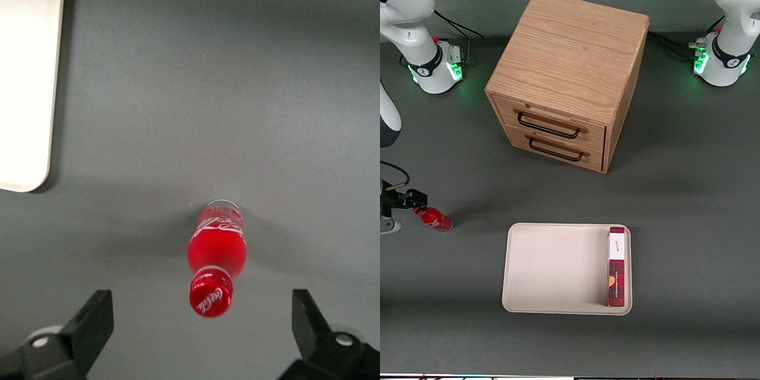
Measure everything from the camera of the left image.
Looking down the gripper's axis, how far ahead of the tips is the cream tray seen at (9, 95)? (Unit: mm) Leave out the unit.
211
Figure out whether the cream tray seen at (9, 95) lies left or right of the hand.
left
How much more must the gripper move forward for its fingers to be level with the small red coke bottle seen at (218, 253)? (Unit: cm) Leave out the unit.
7.4
